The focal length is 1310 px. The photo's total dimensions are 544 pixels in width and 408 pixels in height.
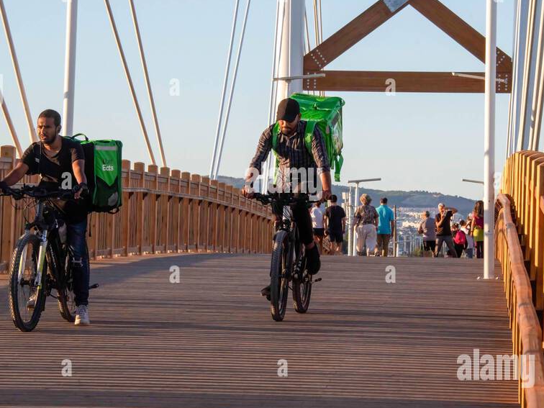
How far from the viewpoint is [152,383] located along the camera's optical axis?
23.6ft

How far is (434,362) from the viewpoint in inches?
328

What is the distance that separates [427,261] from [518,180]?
7701mm

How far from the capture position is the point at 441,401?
22.6ft

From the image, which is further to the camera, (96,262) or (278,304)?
(96,262)

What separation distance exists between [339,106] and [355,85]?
1.24 m

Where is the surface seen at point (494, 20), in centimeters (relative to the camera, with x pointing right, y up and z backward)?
(299, 246, -1759)

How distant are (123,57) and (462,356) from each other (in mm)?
19065

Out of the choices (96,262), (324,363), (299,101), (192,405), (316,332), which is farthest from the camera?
(299,101)

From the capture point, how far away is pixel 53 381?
725 cm

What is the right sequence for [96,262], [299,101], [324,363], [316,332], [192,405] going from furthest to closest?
1. [299,101]
2. [96,262]
3. [316,332]
4. [324,363]
5. [192,405]

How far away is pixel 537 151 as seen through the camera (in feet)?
40.0

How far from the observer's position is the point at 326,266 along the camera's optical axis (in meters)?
18.0

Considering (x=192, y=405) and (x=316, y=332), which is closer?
(x=192, y=405)

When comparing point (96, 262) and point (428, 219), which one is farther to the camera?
point (428, 219)

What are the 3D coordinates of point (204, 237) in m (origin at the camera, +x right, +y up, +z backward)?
(-1.46, -0.73, -28.40)

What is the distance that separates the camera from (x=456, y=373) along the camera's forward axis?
786 centimetres

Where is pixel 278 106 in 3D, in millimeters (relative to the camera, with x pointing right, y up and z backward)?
(52, 740, -9991)

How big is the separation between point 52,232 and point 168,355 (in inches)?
69.9

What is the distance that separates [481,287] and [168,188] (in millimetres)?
10279

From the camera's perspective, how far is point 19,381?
7192 mm

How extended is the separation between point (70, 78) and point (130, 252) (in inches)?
151

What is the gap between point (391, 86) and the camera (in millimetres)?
27252
